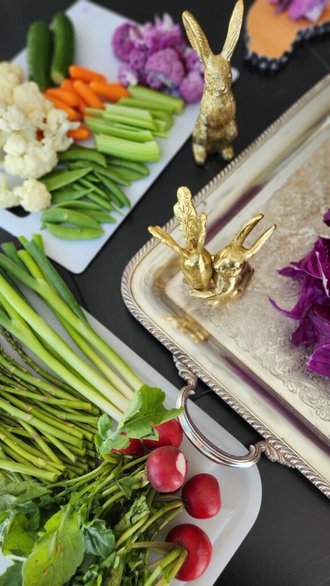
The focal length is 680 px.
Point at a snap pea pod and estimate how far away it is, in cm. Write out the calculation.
Position in the image: (104, 172)
Endpoints: (72, 163), (140, 175)
Span in the image = √((140 − 72)² + (175 − 163)²) = 69 px
Actual span ≈ 7.5 cm
Depth = focal length × actual span ÷ span in the image = 680 × 7.5 ÷ 69 = 73.9 cm
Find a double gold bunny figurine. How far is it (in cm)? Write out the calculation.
Position in the image: (207, 265)
Endpoints: (173, 208), (243, 290)
Span in the image = √((243 − 173)² + (290 − 208)²) = 108 px
Actual span ≈ 9.6 cm
Depth = focal length × actual span ÷ span in the image = 680 × 9.6 ÷ 108 = 60.4 cm
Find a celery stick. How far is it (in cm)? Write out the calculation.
Position in the image: (124, 116)
Endpoints: (86, 108), (153, 121)
Span in the image = √((153 − 86)² + (121 − 108)²) = 68 px
Actual span ≈ 7.5 cm
Depth = focal length × actual span ÷ span in the image = 680 × 7.5 ÷ 68 = 75.0 cm
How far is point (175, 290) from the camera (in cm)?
70.0
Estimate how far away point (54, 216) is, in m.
0.72
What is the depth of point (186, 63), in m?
0.78
